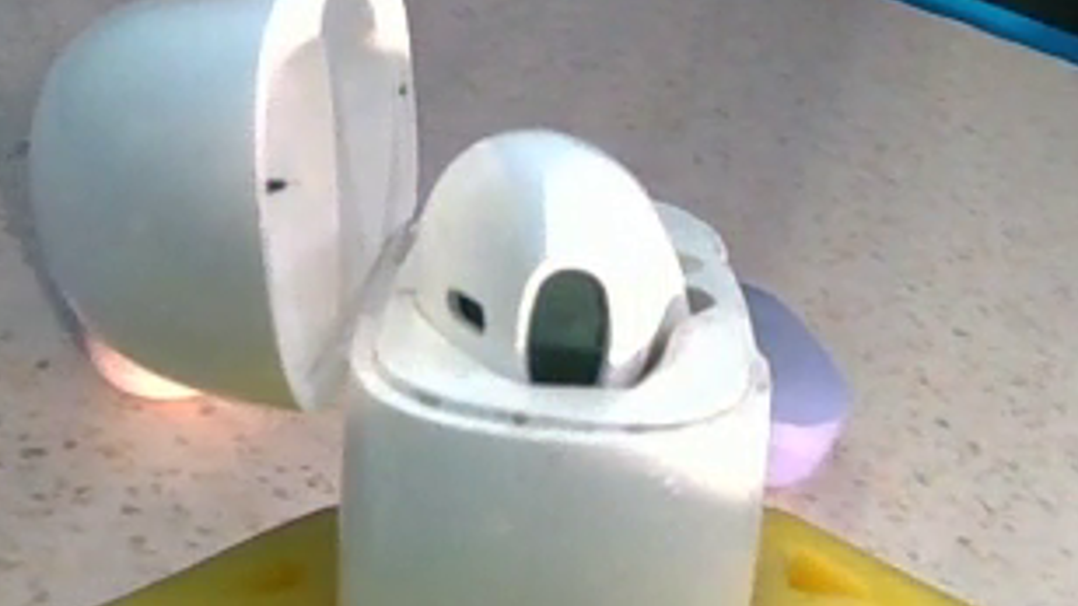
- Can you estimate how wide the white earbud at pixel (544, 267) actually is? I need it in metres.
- 0.013 metres, roughly.
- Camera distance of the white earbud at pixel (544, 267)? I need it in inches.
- 2.4 inches from the camera.
